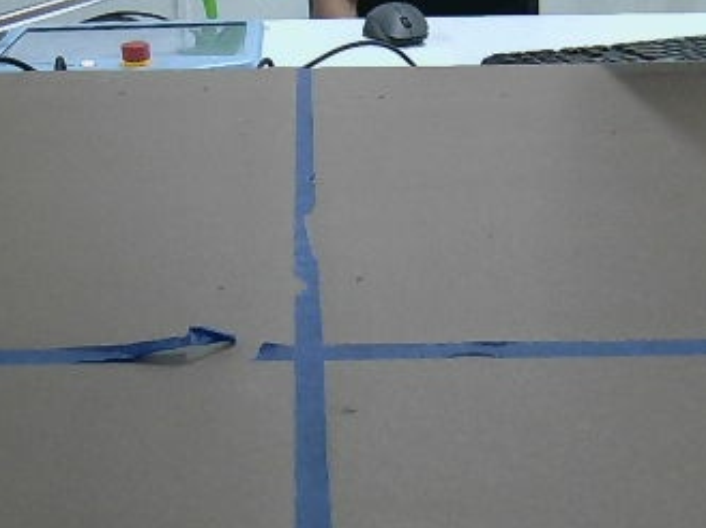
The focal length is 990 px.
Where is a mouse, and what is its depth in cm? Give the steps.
Location: (398, 22)
Edge pixels: (363, 23), (425, 23)
Size in the image = 425 - 363 = 62 px
Physical size ≈ 7.9 cm
Distance from the camera = focal length × physical size / size in the image = 990 × 7.9 / 62 = 126.1 cm
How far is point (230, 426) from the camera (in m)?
0.306
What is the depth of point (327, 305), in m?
0.378
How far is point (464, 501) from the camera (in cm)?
27.2
